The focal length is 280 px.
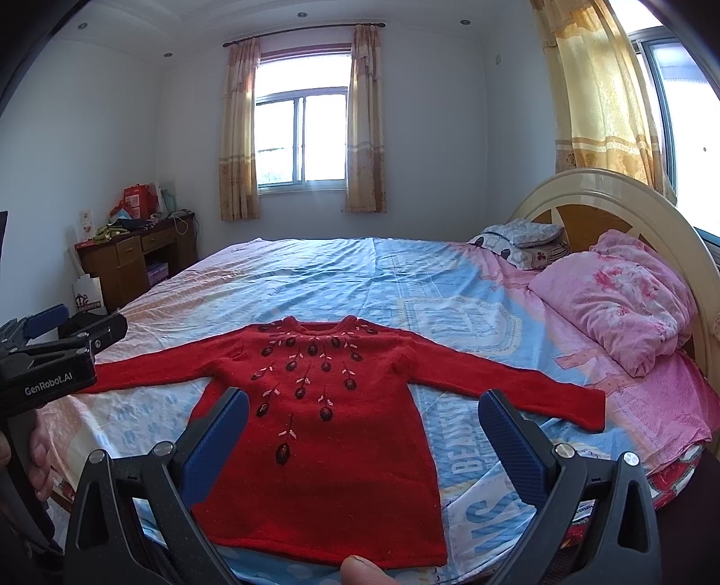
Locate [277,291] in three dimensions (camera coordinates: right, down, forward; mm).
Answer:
(-259, -57, 818)

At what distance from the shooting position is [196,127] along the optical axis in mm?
1905

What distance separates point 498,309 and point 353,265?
0.600 metres

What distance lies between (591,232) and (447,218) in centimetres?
146.2

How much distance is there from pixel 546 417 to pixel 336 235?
7.354 feet

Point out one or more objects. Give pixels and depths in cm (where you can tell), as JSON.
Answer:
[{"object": "sweater", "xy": [328, 473], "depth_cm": 29.3}, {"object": "headboard", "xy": [598, 189]}, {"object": "pink pillow", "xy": [616, 302]}]

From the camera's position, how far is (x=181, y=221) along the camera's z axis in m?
2.038

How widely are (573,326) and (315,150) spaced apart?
234.6cm

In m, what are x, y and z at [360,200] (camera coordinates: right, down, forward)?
(-0.018, -0.895, 2.148)

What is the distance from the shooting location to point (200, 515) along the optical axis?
0.219m

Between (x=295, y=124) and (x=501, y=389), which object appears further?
(x=295, y=124)

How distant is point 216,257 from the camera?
1291 mm

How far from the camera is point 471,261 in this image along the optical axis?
1.167m

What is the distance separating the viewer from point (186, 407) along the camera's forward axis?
0.367 meters

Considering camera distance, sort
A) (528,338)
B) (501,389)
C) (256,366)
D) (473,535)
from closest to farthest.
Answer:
(473,535) < (501,389) < (256,366) < (528,338)

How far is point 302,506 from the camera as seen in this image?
25.3cm

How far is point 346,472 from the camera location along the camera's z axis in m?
0.295

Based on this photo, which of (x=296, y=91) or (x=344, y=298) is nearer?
(x=344, y=298)
